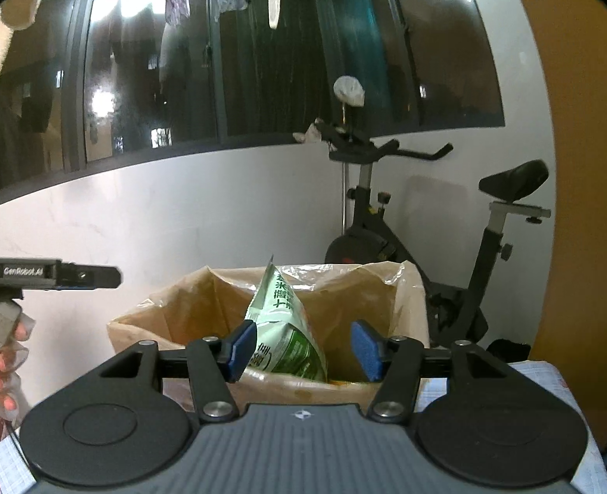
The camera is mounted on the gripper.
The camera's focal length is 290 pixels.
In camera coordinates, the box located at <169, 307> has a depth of 31.6 cm.
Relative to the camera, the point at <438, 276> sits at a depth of 121.4 cm.
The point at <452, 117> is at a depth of 105.0 cm.
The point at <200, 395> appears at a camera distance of 6.0 cm.
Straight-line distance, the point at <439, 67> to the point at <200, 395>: 143.1 cm.
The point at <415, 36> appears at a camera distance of 106.3 cm.
